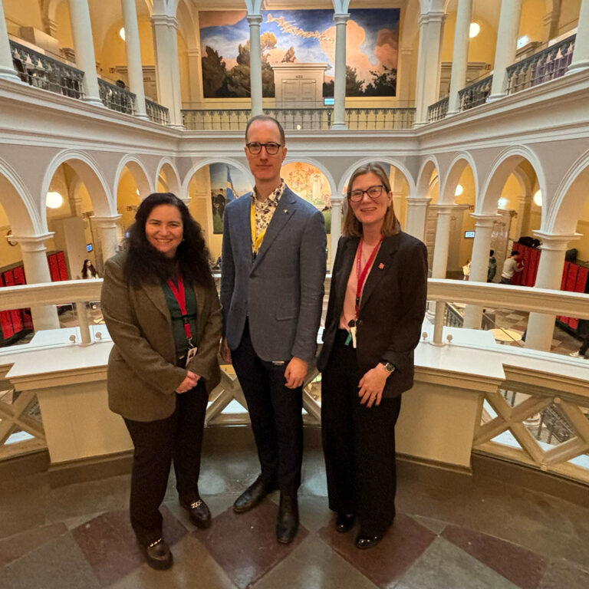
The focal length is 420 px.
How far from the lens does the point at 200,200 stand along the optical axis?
63.7 ft

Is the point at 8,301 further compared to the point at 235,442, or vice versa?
the point at 235,442

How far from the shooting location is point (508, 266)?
11859mm

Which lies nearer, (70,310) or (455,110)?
(455,110)

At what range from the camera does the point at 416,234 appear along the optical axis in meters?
15.2

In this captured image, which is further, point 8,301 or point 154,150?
point 154,150

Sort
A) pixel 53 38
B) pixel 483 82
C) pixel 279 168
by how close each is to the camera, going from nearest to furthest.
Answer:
1. pixel 279 168
2. pixel 483 82
3. pixel 53 38

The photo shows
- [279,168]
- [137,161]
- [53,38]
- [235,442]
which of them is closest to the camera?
[279,168]

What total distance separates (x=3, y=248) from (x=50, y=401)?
11.8m

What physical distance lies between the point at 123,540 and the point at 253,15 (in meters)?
15.0

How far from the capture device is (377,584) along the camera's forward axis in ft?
6.40

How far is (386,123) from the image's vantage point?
1780cm

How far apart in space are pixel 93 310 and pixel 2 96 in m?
3.70

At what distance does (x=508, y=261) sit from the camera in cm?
1190

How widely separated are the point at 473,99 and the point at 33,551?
38.9 ft

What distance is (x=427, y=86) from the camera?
45.0 feet

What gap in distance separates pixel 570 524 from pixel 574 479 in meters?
0.25

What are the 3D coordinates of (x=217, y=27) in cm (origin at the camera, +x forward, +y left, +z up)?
(1800, 329, 1137)

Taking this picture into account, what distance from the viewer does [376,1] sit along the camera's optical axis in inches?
687

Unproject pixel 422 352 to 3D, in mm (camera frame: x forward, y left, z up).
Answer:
(2512, -760, -345)

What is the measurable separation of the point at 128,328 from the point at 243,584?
129 centimetres

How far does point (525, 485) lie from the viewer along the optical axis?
2.48 meters

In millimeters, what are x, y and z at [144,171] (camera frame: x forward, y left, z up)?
(12078, 4293, 3525)
